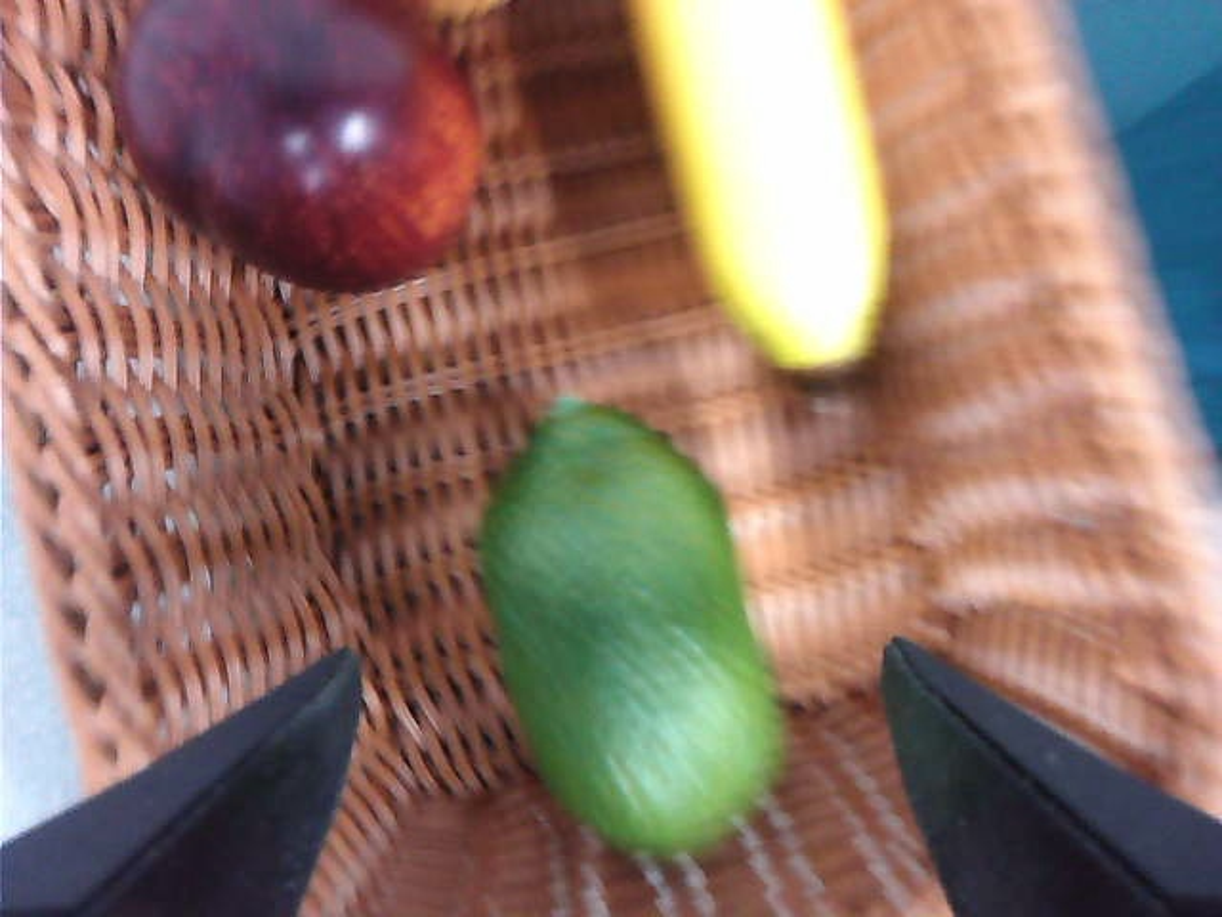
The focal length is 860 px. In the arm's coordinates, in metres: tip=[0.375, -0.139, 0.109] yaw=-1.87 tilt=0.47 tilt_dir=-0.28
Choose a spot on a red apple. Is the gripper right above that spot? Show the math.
Red apple: at (296, 136)
Spot straight below the gripper: (632, 650)
Gap right in the image ≈ -0.056 m
Gap up in the image ≈ 0.087 m
Image right, in the arm's axes = (cos(yaw), sin(yaw)) = (cos(-1.87), sin(-1.87)) = (-0.295, -0.956)
Image up, in the arm's axes = (-sin(yaw), cos(yaw)) = (0.956, -0.295)
Move = gap right * image right + gap up * image up = -0.056 * (-0.295, -0.956) + 0.087 * (0.956, -0.295) = (0.100, 0.028) m
Goal = tip + move = (0.375, -0.139) + (0.100, 0.028) = (0.475, -0.111) m
Length of the move = sqrt(0.100^2 + 0.028^2) = 0.104 m
Lined up (within 0.02 m)? 0.104 >= 0.02, so no
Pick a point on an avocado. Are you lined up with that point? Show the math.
Avocado: at (627, 629)
Spot straight below the gripper: (632, 650)
Gap right in the image ≈ -0.001 m
Gap up in the image ≈ 0.004 m
Image right, in the arm's axes = (cos(yaw), sin(yaw)) = (cos(-1.87), sin(-1.87)) = (-0.295, -0.956)
Image up, in the arm's axes = (-sin(yaw), cos(yaw)) = (0.956, -0.295)
Move = gap right * image right + gap up * image up = -0.001 * (-0.295, -0.956) + 0.004 * (0.956, -0.295) = (0.004, 0.000) m
Goal = tip + move = (0.375, -0.139) + (0.004, 0.000) = (0.379, -0.139) m
Length of the move = sqrt(0.004^2 + 0.000^2) = 0.004 m
Lined up (within 0.02 m)? 0.004 < 0.02, so yes
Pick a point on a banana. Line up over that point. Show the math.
Banana: at (764, 165)
Spot straight below the gripper: (632, 650)
Gap right in the image ≈ 0.025 m
Gap up in the image ≈ 0.091 m
Image right, in the arm's axes = (cos(yaw), sin(yaw)) = (cos(-1.87), sin(-1.87)) = (-0.295, -0.956)
Image up, in the arm's axes = (-sin(yaw), cos(yaw)) = (0.956, -0.295)
Move = gap right * image right + gap up * image up = 0.025 * (-0.295, -0.956) + 0.091 * (0.956, -0.295) = (0.080, -0.051) m
Goal = tip + move = (0.375, -0.139) + (0.080, -0.051) = (0.455, -0.190) m
Length of the move = sqrt(0.080^2 + (-0.051)^2) = 0.095 m
Lined up to begin with (within 0.02 m)? 0.095 >= 0.02, so no
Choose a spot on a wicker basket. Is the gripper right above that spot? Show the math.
Wicker basket: at (191, 535)
Spot straight below the gripper: (632, 650)
Gap right in the image ≈ -0.083 m
Gap up in the image ≈ 0.021 m
Image right, in the arm's axes = (cos(yaw), sin(yaw)) = (cos(-1.87), sin(-1.87)) = (-0.295, -0.956)
Image up, in the arm's axes = (-sin(yaw), cos(yaw)) = (0.956, -0.295)
Move = gap right * image right + gap up * image up = -0.083 * (-0.295, -0.956) + 0.021 * (0.956, -0.295) = (0.045, 0.073) m
Goal = tip + move = (0.375, -0.139) + (0.045, 0.073) = (0.420, -0.066) m
Length of the move = sqrt(0.045^2 + 0.073^2) = 0.086 m
Lined up (within 0.02 m)? 0.086 >= 0.02, so no
